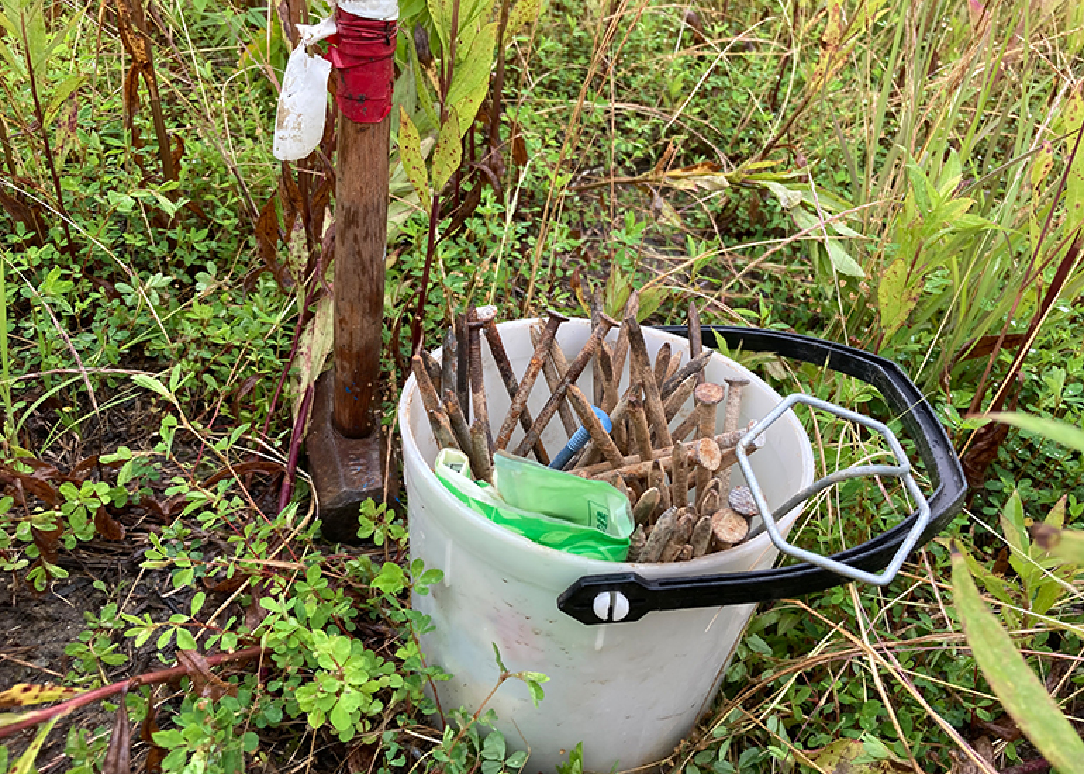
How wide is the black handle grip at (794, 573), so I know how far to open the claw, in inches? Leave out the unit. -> 9.5
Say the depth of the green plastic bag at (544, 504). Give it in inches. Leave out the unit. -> 26.6
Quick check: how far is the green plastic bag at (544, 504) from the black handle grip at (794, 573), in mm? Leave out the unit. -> 160
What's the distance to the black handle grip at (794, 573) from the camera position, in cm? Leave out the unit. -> 61.7
